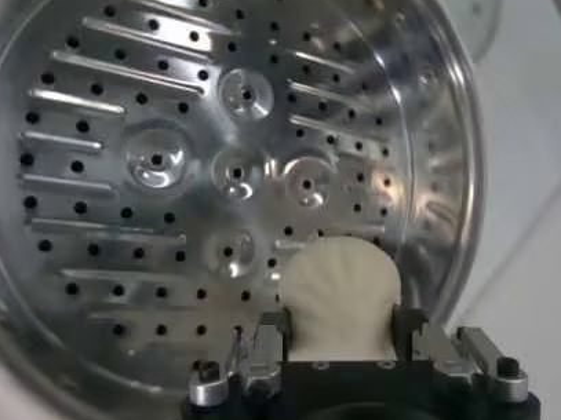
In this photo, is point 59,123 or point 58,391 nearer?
point 58,391

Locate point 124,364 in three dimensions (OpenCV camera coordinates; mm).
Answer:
(-92, 92, 279)

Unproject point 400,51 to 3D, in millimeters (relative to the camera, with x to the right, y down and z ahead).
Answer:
(86, -114, 320)

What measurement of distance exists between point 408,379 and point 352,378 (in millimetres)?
19

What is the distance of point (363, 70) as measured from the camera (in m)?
0.34

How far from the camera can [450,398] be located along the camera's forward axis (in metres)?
0.14

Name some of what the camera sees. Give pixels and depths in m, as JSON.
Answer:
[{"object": "baozi", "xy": [339, 295], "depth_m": 0.226}, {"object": "perforated tray", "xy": [195, 174], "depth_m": 0.293}]

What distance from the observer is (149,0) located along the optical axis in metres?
0.28

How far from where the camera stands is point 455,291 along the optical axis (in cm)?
28.2

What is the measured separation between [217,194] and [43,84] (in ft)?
0.37

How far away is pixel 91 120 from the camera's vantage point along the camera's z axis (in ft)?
0.89

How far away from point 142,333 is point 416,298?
175mm

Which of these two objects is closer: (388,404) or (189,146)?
(388,404)

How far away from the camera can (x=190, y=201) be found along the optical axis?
29.3 centimetres

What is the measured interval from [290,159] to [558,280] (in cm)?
40.0

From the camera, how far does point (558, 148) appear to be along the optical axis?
0.63 metres

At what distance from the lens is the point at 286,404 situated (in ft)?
0.46
